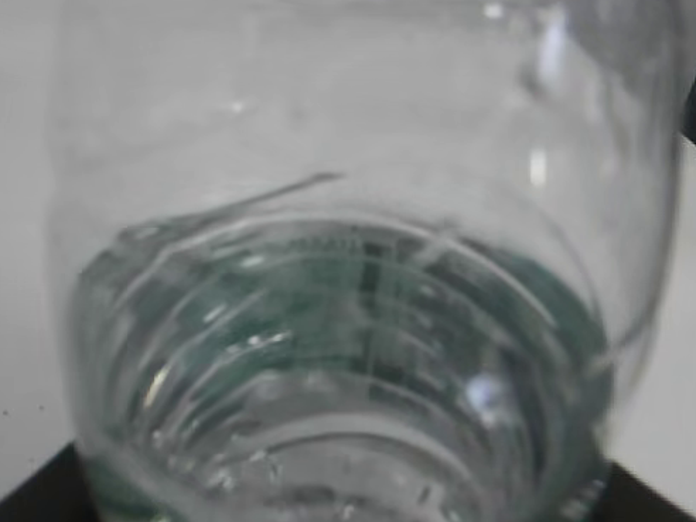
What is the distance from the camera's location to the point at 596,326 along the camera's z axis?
0.795ft

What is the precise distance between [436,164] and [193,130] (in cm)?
11.4

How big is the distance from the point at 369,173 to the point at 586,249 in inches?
3.72

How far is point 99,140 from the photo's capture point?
29.7 cm

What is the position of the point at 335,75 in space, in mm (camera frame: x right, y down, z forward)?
(-7, -106, 393)

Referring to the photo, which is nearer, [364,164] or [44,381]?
[44,381]

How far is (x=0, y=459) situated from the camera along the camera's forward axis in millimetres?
166

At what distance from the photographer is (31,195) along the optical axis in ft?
0.845

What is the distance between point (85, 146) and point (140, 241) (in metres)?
0.078

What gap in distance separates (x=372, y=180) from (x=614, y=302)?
0.355 ft

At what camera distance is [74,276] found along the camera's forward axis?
0.221 m

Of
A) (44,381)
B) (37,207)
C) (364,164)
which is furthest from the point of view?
(364,164)

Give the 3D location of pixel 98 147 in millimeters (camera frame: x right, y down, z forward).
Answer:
(-107, -49, 293)

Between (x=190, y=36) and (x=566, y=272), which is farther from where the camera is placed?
(x=190, y=36)

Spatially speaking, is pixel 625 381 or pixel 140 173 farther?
pixel 140 173

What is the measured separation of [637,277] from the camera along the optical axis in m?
0.271

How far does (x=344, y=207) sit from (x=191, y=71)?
15.0 cm

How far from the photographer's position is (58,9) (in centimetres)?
43.6

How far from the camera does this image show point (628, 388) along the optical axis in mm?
225

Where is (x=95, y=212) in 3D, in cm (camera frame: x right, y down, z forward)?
(-9.3, -1.8, 25.2)

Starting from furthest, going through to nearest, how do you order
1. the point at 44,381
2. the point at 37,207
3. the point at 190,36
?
the point at 190,36 > the point at 37,207 > the point at 44,381

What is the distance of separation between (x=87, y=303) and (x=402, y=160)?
0.165 m

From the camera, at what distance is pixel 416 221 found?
0.910ft
